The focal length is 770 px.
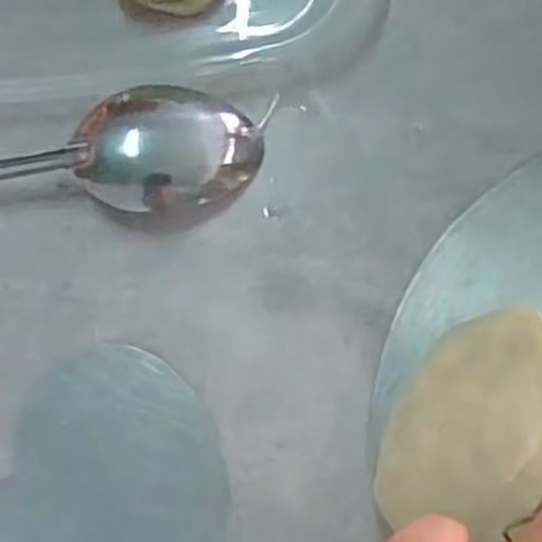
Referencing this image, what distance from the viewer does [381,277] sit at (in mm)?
247

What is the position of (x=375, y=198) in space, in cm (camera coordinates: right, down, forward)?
(3.3, -2.2, 25.2)

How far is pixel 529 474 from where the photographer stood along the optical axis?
228 mm

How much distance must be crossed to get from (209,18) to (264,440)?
141mm

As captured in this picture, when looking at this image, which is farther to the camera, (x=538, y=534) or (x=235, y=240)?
(x=235, y=240)

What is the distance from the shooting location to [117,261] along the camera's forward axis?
25.2 centimetres

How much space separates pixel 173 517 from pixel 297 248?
0.309 feet

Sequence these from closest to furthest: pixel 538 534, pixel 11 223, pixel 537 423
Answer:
pixel 538 534 < pixel 537 423 < pixel 11 223

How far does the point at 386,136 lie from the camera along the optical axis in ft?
0.84

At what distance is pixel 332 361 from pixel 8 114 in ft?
0.46

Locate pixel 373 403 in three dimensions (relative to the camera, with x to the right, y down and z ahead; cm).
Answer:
(3.1, 4.1, 23.9)

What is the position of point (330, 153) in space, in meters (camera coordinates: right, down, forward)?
(0.019, -0.037, 0.256)

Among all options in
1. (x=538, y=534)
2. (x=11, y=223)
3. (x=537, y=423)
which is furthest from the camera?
(x=11, y=223)

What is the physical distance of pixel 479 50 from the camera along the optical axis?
0.853ft

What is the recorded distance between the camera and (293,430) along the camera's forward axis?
0.786ft

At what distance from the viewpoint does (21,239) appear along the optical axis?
25.6cm

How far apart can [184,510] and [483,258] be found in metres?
0.12

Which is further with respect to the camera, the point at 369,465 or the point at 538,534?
the point at 369,465

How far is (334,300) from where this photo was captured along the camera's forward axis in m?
0.25

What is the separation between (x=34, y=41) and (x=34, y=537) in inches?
6.65

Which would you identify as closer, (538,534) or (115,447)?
(538,534)

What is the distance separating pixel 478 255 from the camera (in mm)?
246

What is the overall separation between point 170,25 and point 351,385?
0.13m
